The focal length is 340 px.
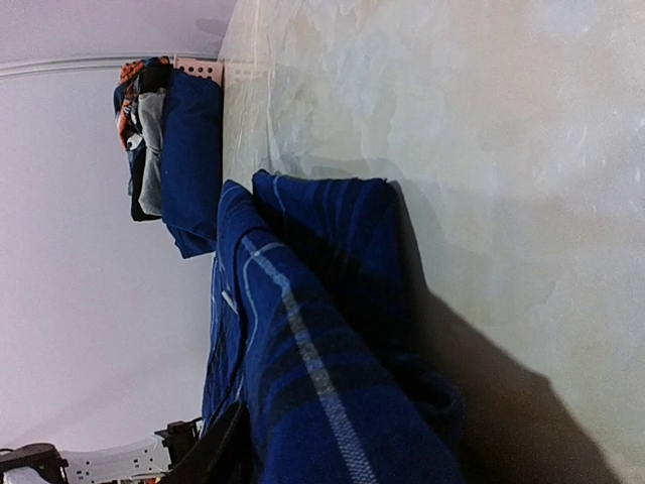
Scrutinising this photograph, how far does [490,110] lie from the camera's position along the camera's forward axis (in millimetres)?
69

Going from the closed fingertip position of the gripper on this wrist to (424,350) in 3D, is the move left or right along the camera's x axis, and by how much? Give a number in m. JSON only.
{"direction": "right", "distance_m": 0.028}

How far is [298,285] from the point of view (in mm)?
92

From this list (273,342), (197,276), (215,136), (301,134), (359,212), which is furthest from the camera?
(197,276)

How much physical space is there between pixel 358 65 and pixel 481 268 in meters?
0.09

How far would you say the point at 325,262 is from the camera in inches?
4.73

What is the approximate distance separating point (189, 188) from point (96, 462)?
47.2 centimetres

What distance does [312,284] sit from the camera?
0.305 feet

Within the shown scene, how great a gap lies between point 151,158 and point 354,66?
47.1 cm

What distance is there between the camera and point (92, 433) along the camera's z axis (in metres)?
0.63

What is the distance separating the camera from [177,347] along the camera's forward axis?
0.73 m

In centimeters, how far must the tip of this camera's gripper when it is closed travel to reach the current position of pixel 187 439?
59.7

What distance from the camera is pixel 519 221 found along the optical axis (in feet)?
0.21

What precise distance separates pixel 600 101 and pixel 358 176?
3.56 inches

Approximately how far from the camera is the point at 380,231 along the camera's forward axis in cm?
10.1

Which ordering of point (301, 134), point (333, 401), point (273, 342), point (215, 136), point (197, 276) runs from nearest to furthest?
point (333, 401)
point (273, 342)
point (301, 134)
point (215, 136)
point (197, 276)

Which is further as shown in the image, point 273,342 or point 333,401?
point 273,342

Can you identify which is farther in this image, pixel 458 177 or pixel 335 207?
pixel 335 207

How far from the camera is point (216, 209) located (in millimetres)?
487

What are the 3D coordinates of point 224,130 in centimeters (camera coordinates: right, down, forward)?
(-14.7, -16.2, 47.5)

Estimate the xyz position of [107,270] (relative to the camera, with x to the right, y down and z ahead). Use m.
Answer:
(-0.476, 0.066, 0.651)

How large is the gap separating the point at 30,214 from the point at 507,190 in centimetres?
84.4

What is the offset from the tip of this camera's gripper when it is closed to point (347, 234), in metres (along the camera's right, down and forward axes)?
(0.006, -0.055, 0.014)

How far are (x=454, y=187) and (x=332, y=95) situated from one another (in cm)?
8.5

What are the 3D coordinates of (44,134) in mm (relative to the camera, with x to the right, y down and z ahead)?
(-618, -235, 561)

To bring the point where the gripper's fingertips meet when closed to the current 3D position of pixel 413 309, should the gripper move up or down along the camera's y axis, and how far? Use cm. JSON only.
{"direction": "up", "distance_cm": 3.2}
